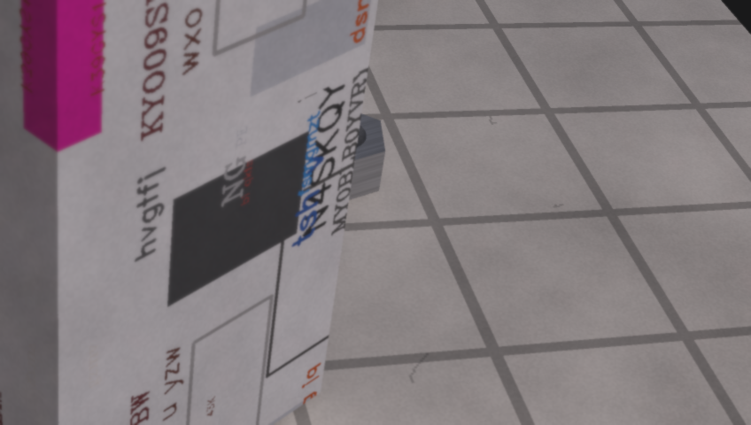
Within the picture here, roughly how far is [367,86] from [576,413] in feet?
0.467

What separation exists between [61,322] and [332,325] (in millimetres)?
115

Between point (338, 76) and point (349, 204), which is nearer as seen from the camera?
point (338, 76)

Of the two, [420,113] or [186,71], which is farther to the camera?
[420,113]

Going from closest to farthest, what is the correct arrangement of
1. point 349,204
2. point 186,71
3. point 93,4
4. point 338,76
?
point 93,4 < point 186,71 < point 338,76 < point 349,204

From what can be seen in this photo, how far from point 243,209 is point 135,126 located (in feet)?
0.134

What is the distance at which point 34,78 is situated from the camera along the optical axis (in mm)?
215

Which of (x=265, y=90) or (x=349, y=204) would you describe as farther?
(x=349, y=204)

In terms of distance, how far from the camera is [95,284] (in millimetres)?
243

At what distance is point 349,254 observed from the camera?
37.0 cm

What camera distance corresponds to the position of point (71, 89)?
0.215 meters

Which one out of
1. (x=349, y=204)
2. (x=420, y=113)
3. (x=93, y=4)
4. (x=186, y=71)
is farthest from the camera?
(x=420, y=113)

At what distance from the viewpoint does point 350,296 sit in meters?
0.357

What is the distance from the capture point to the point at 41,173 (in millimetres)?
225

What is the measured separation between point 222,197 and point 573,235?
15.4cm

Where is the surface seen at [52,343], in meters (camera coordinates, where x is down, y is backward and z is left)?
(0.022, -0.244, 0.055)

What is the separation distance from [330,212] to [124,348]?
55 millimetres

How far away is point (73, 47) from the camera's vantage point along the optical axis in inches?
8.30

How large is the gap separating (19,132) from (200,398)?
0.273ft

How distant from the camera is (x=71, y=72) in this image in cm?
21.3

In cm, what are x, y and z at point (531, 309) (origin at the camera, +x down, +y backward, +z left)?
(2.4, -36.2, -3.9)

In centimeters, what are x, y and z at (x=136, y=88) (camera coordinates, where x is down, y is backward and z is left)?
(-2.0, -22.6, 3.8)

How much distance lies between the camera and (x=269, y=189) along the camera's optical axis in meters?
0.270
